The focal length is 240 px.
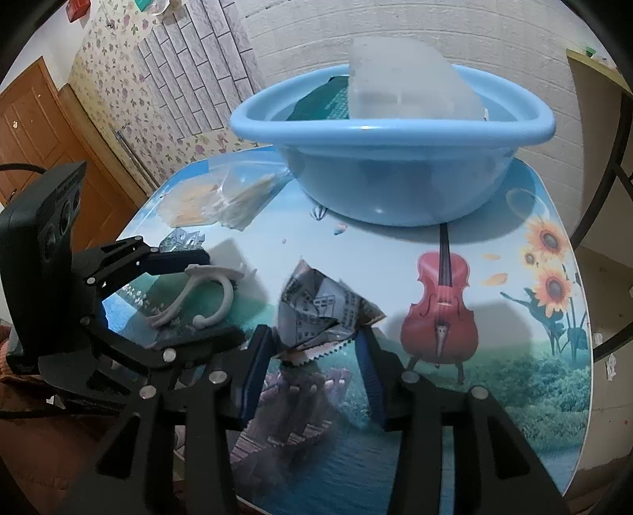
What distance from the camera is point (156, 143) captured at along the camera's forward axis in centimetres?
102.9

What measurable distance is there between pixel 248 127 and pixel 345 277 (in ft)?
0.352

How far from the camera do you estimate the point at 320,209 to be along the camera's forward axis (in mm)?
201

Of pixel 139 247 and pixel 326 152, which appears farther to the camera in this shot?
pixel 139 247

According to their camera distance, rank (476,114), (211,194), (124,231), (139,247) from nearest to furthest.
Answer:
(476,114)
(139,247)
(211,194)
(124,231)

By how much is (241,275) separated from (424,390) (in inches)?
5.74

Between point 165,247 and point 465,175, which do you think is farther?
point 165,247

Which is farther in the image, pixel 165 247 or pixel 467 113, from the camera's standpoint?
pixel 165 247

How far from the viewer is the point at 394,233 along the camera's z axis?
0.166 metres

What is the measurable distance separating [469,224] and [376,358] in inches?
5.18

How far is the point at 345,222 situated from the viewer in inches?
7.26

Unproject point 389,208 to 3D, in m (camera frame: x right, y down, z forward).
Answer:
(0.045, -0.035, 0.139)

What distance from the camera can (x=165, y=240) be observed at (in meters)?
0.246

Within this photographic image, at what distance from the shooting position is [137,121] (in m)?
0.902

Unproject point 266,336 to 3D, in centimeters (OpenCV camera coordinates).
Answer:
(-2.2, 3.2, 10.6)

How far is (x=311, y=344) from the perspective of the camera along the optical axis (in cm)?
11.8

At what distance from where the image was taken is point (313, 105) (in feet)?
0.426

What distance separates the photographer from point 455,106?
0.069 meters

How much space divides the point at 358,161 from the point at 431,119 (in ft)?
0.143

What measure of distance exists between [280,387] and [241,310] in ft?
0.199

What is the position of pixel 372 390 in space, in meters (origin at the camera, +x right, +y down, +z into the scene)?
(0.022, 0.046, 0.080)

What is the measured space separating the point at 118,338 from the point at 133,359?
0.018 meters

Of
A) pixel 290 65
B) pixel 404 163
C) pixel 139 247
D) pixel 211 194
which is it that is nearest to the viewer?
pixel 404 163
